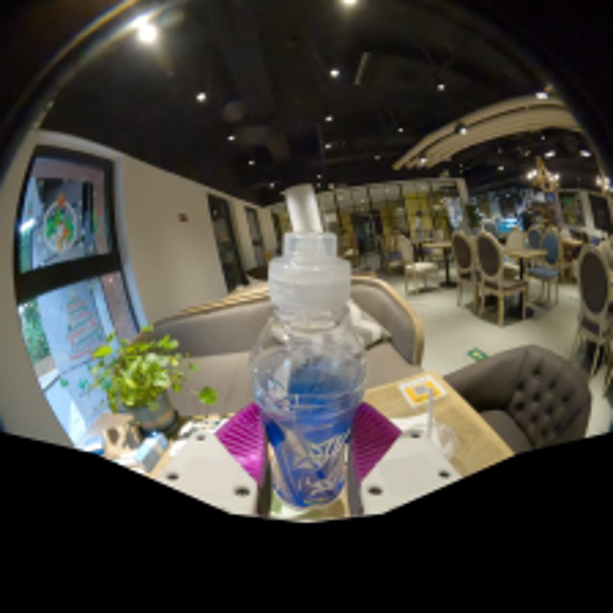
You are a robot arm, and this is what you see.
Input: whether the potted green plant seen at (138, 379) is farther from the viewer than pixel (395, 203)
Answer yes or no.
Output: No.
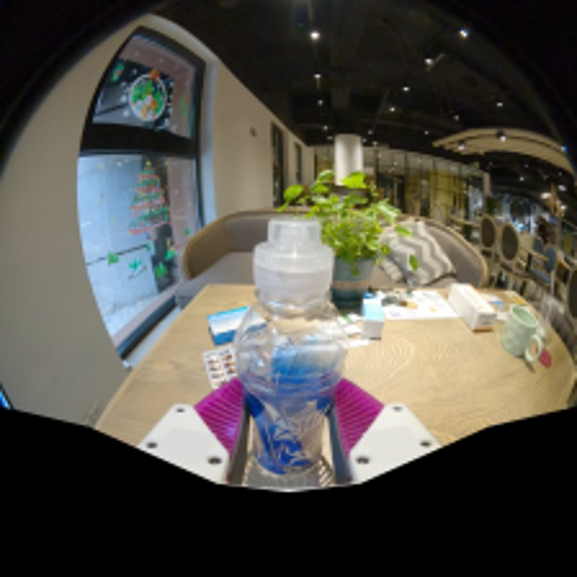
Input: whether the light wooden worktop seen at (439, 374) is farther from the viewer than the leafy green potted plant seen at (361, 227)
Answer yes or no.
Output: No.
